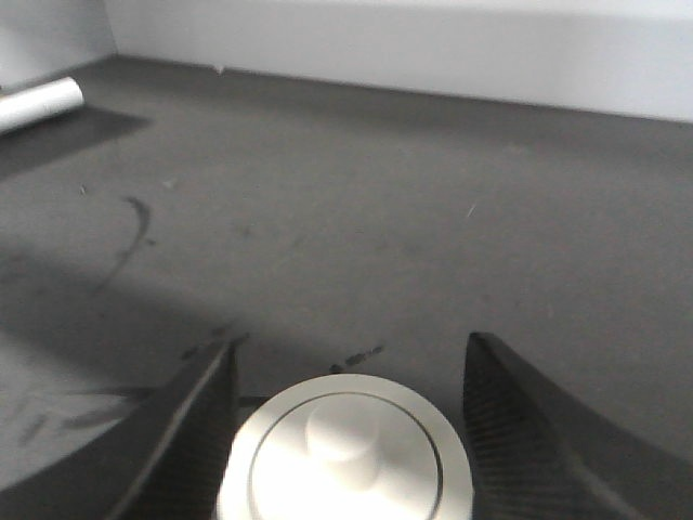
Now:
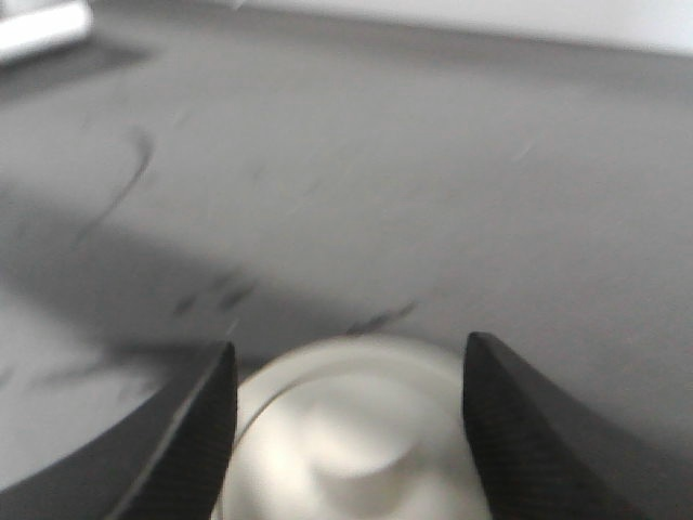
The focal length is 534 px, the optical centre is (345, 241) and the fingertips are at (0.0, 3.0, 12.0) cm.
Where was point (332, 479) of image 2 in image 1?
[326, 464]
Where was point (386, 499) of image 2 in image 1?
[367, 477]
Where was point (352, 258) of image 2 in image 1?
[331, 306]
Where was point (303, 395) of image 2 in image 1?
[297, 417]
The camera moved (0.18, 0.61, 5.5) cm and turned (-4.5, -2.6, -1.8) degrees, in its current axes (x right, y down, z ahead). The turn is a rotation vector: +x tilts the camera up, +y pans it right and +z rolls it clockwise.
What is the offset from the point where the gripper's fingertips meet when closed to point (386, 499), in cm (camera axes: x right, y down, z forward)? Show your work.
Match in image 1: (367, 477)
Lens distortion: small
Corrected for the turn = (367, 477) rotated by (4.5, 2.6, 1.8) degrees = (384, 430)
Shift in y = 430 - 499 = -69 px
Pixels from centre = 430 - 241 = 189 px
Depth = (focal length * move down - pixels from centre * move ahead) / shift = (534 * 0.61 - 189 * 5.5) / (-69) = (325.74 - 1039.5) / (-69) = -713.76 / (-69) = 10.3 cm
Right of the camera = (x - centre x) * depth / focal length = (386 - 345) * 10.3 / 534 = 0.8 cm
Down from the camera = (y - centre y) * depth / focal length = (499 - 241) * 10.3 / 534 = 5.0 cm
Offset = (right, down, depth) - fingertips = (0.8, 5.0, 10.3) - (0.0, 3.0, 12.0) = (0.8, 2.0, -1.7) cm
Would closing now pinch that exact spot? maybe
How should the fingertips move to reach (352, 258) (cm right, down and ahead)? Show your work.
Match in image 1: (331, 306)
Lens distortion: small
Corrected for the turn = (331, 306) rotated by (4.5, 2.6, 1.8) degrees = (354, 264)
Shift in y = 264 - 258 = 6 px, too small to triangulate
Estimated depth: about 31.3 cm
Right of the camera = (x - centre x) * depth / focal length = (352 - 345) * 31.3 / 534 = 0.4 cm
Down from the camera = (y - centre y) * depth / focal length = (258 - 241) * 31.3 / 534 = 1.0 cm
Offset = (right, down, depth) - fingertips = (0.4, 1.0, 31.3) - (0.0, 3.0, 12.0) = (0.4, -2.0, 19.3) cm
Would closing now pinch that exact spot? no
